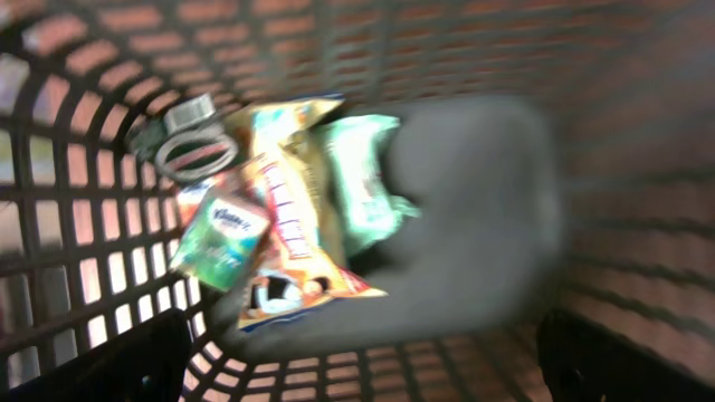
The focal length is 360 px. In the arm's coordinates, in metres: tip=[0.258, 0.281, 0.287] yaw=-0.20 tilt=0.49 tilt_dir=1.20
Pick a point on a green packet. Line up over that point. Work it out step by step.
Green packet: pixel (353, 137)
Where the gripper would land: (334, 243)
Gap right in the image ≈ 0.016 m
Gap up in the image ≈ 0.100 m
Image right, in the arm's axes = (cos(yaw), sin(yaw)) = (cos(-0.20), sin(-0.20)) = (0.980, -0.199)
Image up, in the arm's axes = (-sin(yaw), cos(yaw)) = (0.199, 0.980)
Move = gap right × image right + gap up × image up = 0.016 × (0.980, -0.199) + 0.100 × (0.199, 0.980) = (0.036, 0.095) m
New position = tip + move = (0.258, 0.281) + (0.036, 0.095) = (0.294, 0.376) m
Distance to move = √(0.036² + 0.095²) = 0.102 m
Lined up to begin with (within 0.02 m)? 0.102 ≥ 0.02, so no
